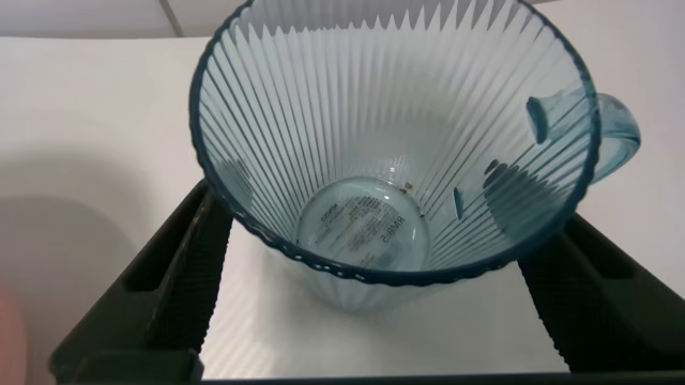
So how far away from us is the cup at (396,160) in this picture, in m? 0.157 meters
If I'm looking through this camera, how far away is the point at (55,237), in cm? 17.0 centimeters
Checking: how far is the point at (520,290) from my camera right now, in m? 0.155 meters
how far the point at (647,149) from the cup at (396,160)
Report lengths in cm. 14.4 centimeters
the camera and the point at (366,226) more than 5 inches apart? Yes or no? yes
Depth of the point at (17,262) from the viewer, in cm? 16.5 centimeters
